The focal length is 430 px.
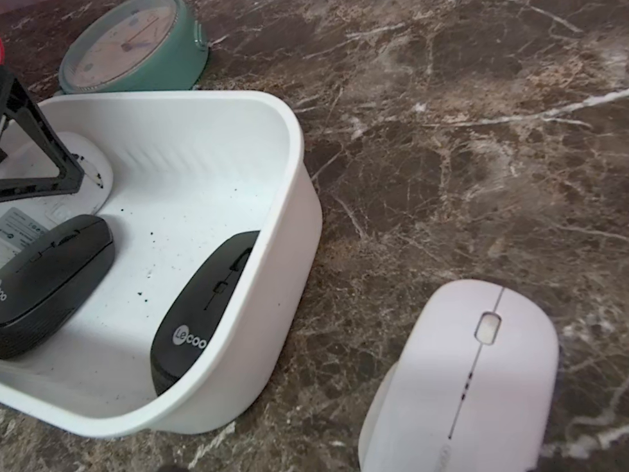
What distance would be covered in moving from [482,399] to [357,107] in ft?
0.670

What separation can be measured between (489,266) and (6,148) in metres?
0.276

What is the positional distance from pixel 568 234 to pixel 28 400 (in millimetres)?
244

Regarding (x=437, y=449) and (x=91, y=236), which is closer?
(x=437, y=449)

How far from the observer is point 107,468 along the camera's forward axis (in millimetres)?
232

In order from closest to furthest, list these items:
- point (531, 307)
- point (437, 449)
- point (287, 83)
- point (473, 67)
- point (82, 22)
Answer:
point (437, 449) → point (531, 307) → point (473, 67) → point (287, 83) → point (82, 22)

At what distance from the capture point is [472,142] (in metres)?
0.248

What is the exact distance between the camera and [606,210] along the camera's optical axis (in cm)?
19.8

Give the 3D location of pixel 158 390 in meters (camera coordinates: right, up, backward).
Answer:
(-0.074, -0.070, -0.215)

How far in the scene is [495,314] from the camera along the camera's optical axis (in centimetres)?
17.4

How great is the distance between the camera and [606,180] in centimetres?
20.6

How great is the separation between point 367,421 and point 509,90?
199 mm

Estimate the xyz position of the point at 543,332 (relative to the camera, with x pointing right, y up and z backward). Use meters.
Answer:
(0.094, -0.037, -0.167)

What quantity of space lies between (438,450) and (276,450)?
0.278 feet

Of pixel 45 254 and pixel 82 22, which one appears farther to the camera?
pixel 82 22

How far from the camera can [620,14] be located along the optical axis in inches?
10.02

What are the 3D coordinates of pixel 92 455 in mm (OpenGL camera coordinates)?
(-116, -109, -239)

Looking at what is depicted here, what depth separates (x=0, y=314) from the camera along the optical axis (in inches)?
10.68

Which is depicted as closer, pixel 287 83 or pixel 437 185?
pixel 437 185

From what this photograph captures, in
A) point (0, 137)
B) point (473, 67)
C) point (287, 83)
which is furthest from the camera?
point (287, 83)

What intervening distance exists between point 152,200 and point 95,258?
0.185 ft

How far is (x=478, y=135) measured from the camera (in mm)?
249

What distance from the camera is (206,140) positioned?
27.4 centimetres
